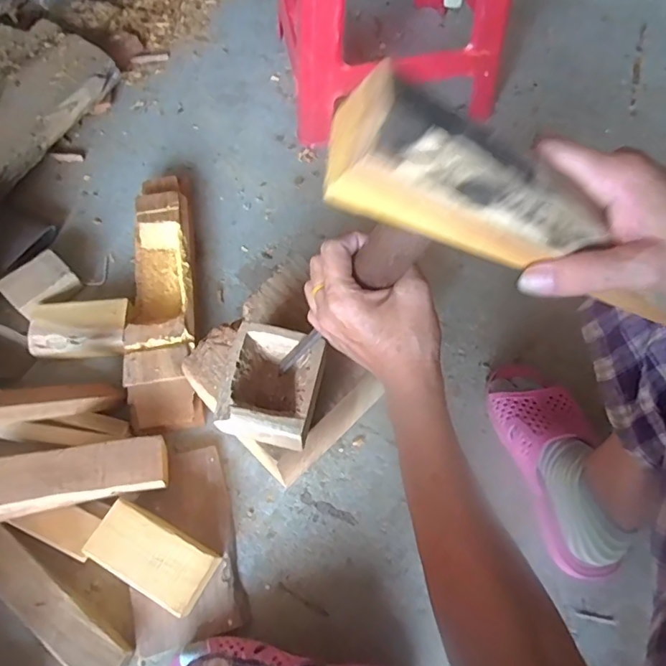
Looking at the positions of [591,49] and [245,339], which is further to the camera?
[591,49]

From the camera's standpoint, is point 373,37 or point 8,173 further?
point 373,37

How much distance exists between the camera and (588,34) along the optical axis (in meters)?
1.009

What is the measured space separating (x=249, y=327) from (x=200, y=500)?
25.3 centimetres

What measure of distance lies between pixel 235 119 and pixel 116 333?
18.89 inches

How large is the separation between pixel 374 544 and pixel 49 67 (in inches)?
37.21

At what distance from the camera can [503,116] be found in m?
0.915

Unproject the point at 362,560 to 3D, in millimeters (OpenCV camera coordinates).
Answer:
(34, 259, 569)

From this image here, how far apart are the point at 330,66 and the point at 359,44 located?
321 mm

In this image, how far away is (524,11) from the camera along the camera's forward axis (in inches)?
39.65

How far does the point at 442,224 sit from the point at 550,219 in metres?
0.053

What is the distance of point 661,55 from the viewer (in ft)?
3.246

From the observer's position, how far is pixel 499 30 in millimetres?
768

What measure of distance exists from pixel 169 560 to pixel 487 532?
1.187ft

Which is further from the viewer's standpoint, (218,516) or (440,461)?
(218,516)

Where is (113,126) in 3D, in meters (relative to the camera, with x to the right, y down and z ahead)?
(-0.399, -0.374, 0.907)

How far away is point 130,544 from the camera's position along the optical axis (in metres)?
0.529

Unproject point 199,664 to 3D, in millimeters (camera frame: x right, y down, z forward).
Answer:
(-91, 226, 340)

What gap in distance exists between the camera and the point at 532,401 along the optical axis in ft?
1.981

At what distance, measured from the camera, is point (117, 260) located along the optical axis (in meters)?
0.771

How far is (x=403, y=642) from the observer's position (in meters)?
0.526

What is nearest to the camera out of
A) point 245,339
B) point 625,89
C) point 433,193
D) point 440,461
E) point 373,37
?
point 433,193

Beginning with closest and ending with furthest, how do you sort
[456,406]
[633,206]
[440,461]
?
[633,206], [440,461], [456,406]
